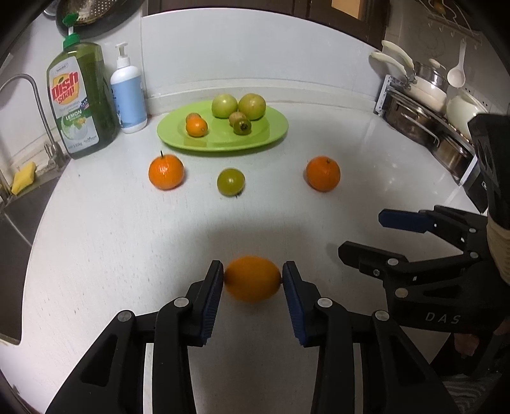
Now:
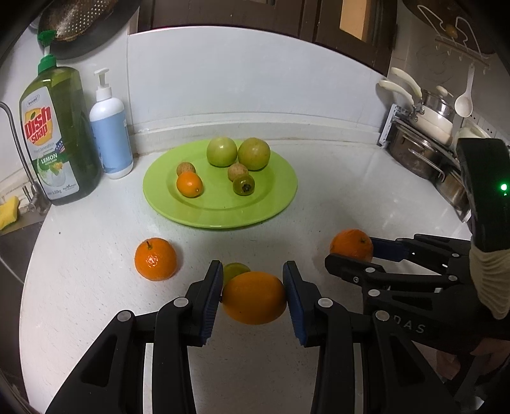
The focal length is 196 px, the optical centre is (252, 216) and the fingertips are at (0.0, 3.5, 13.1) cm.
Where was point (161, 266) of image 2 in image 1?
[171, 172]
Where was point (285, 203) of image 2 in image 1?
[277, 136]
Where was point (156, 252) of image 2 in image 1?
[167, 161]
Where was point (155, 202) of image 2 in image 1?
[167, 139]
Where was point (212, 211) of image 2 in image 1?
[215, 144]
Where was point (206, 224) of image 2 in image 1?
[210, 148]
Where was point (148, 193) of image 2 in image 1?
[161, 134]
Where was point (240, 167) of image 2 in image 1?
[239, 114]
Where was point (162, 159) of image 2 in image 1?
[172, 113]
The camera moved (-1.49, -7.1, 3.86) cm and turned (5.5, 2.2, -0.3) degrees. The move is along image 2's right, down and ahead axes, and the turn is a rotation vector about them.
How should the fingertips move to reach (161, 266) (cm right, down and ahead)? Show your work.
In image 1: (171, 172)
Lens distortion: too large to triangulate
Depth by eye ≈ 15.0 cm
Right of the camera ≈ -7.7 cm
Down from the camera ≈ 4.2 cm
From the fingertips = (right, down, depth) - fingertips = (-7.7, 4.2, 15.0) - (0.0, 3.5, 13.1) = (-7.7, 0.7, 1.9) cm
Between the fingers? no
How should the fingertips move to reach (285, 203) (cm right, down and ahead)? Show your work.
In image 1: (277, 136)
Lens distortion: too large to triangulate
Depth by eye ≈ 23.6 cm
Right of the camera = (x - centre x) * depth / focal length = (285 - 252) * 23.6 / 196 = 4.0 cm
Down from the camera = (y - centre y) * depth / focal length = (203 - 216) * 23.6 / 196 = -1.6 cm
From the fingertips = (right, down, depth) - fingertips = (4.0, -1.6, 23.6) - (0.0, 3.5, 13.1) = (4.0, -5.1, 10.5) cm
Between the fingers? no
